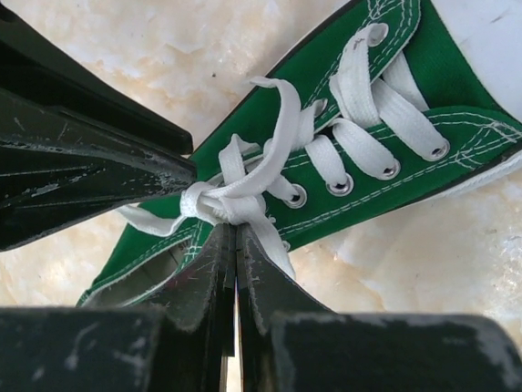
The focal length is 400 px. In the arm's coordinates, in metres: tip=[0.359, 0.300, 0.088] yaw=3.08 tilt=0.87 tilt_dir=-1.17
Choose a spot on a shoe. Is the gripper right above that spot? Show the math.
Shoe: pixel (463, 64)
Going straight down, the gripper lands at: (298, 200)
Gap right in the image ≈ 0.073 m
Gap up in the image ≈ 0.060 m
Image right, in the arm's axes = (cos(yaw), sin(yaw)) = (cos(3.08), sin(3.08)) = (-0.998, 0.062)
Image up, in the arm's axes = (-sin(yaw), cos(yaw)) = (-0.062, -0.998)
Move = gap right · image right + gap up · image up = 0.073 · (-0.998, 0.062) + 0.060 · (-0.062, -0.998) = (-0.077, -0.055) m
Target = tip + move = (0.359, 0.300) + (-0.077, -0.055) = (0.282, 0.245) m
Distance to move = √((-0.077)² + (-0.055)²) = 0.095 m
Lined up (within 0.02 m)? 0.095 ≥ 0.02, so no
